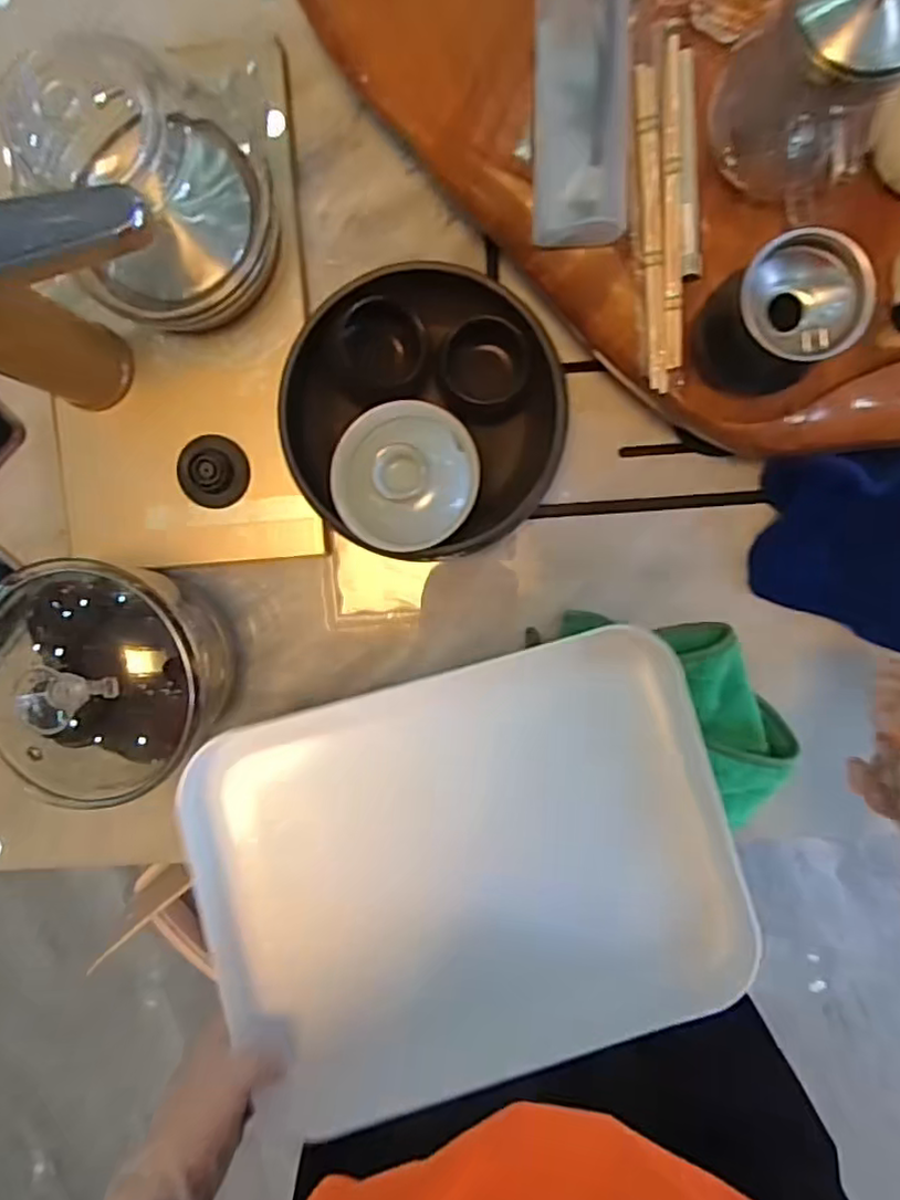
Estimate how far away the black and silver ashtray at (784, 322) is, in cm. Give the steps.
Edges: (696, 371), (868, 257)
Actual span ≈ 11.6 cm
Span in pixels = √((868 - 696)² + (371 - 257)²) = 206 px
Focal length ≈ 690 px
Distance = focal length · actual span / span in pixels = 690 · 11.6 / 206 = 38.9 cm
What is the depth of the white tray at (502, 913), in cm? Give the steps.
Edges: (211, 956), (720, 806)
Actual span ≈ 34.9 cm
Span in pixels = √((720 - 211)² + (956 - 806)²) = 531 px
Distance = focal length · actual span / span in pixels = 690 · 34.9 / 531 = 45.4 cm
